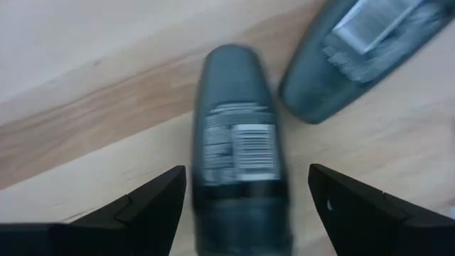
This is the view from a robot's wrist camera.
Looking at the image, how far left or right of the fingertips is the dark grey shaver bottle at [239, 176]? Reply in plain English.

Compared with the fingertips, the dark grey shaver bottle at [239, 176] sits off to the side by 6 mm to the left.

